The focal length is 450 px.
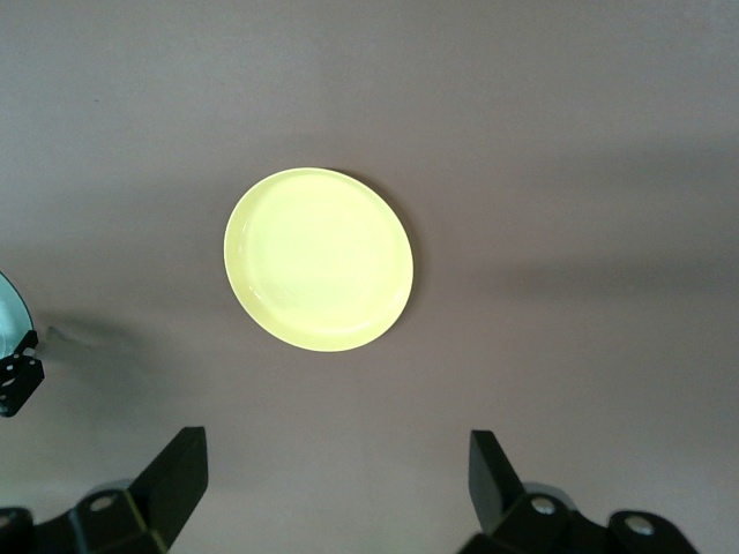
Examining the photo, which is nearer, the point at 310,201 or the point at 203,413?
the point at 310,201

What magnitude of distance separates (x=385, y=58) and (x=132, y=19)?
22.5 centimetres

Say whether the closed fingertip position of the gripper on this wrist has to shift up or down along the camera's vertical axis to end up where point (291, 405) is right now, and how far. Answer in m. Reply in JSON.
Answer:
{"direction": "down", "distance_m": 0.087}

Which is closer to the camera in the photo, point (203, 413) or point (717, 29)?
point (717, 29)

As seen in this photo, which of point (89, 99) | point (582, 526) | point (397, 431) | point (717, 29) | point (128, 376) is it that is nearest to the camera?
point (582, 526)

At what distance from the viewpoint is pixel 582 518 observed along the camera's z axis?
108 millimetres

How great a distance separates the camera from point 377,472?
53.2 cm

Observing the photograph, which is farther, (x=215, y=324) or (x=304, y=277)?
(x=215, y=324)

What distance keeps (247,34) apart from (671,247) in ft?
1.324

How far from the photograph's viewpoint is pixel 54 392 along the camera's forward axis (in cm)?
57.6

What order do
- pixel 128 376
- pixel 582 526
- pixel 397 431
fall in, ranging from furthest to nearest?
pixel 128 376
pixel 397 431
pixel 582 526

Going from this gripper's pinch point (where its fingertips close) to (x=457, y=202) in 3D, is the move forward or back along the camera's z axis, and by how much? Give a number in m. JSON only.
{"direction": "forward", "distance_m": 0.233}

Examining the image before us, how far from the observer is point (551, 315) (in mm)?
421

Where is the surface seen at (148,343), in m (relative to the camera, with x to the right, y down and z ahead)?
(-0.261, 0.075, 0.518)

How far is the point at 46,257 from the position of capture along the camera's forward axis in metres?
0.497

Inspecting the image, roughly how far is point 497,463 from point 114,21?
18.24 inches

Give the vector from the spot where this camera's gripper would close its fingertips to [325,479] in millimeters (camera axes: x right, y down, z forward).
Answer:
(-48, 189, 387)

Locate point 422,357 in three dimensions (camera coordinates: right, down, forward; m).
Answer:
(0.051, 0.081, 0.462)

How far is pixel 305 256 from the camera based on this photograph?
438mm

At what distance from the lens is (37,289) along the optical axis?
0.516 meters

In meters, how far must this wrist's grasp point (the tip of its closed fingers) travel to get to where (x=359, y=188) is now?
0.271

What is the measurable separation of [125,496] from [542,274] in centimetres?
37.3

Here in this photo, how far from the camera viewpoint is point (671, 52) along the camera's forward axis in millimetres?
328

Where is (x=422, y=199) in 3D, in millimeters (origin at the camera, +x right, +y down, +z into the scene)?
(44, -72, 401)

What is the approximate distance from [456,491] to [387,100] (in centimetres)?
43.3

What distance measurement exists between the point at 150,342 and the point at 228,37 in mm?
340

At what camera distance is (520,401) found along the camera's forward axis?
0.461 metres
